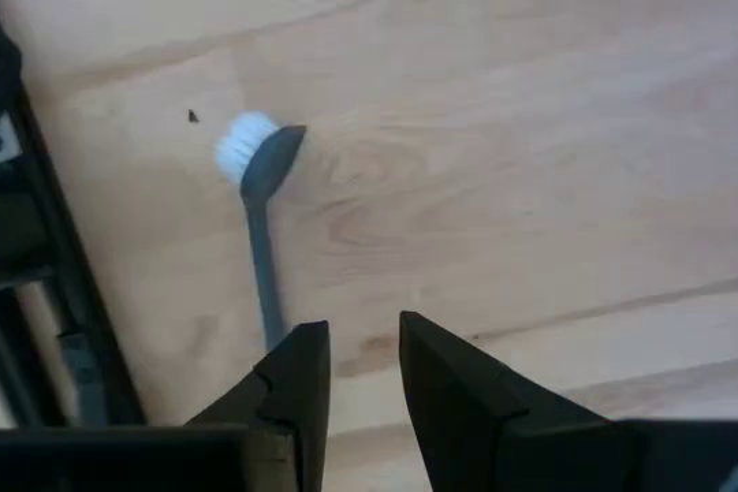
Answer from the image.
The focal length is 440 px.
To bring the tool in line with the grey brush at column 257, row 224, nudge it left.
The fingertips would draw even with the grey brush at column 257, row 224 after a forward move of 14.6 cm.
